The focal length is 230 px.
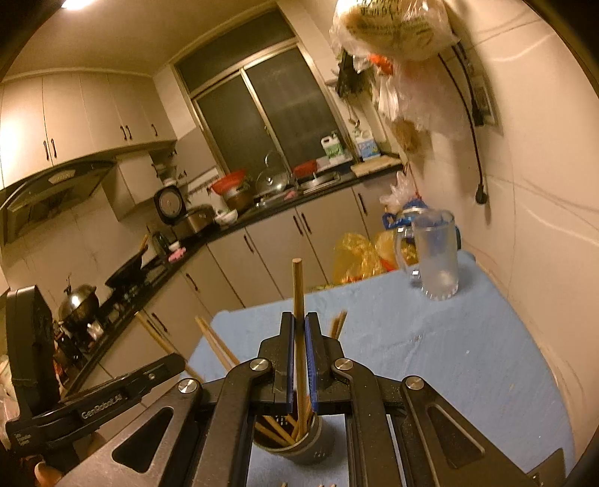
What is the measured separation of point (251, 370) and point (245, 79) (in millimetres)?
2161

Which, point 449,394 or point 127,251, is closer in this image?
point 449,394

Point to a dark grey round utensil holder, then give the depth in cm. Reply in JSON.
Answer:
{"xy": [311, 446], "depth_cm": 18.2}

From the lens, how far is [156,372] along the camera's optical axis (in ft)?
0.476

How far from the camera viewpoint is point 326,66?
1311mm

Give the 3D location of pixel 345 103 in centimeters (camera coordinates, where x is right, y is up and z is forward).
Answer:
(37.6, 117.4, 141.5)

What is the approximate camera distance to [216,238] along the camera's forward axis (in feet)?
5.096

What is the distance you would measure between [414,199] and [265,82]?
154.5cm

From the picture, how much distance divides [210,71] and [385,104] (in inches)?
69.89

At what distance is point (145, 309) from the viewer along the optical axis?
964mm

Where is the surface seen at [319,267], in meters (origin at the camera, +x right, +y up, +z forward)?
(0.163, -0.057, 1.554)

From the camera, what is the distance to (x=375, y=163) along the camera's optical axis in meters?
1.308

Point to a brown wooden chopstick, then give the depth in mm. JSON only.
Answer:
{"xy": [298, 289], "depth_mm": 116}

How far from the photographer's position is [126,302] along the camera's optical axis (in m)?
0.984

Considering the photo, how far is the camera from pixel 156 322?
100.4cm

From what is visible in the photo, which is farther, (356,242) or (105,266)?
(105,266)

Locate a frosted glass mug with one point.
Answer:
[436, 255]

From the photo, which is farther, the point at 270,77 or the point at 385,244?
the point at 270,77

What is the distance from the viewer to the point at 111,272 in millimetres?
1230

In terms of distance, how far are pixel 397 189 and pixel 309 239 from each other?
646mm
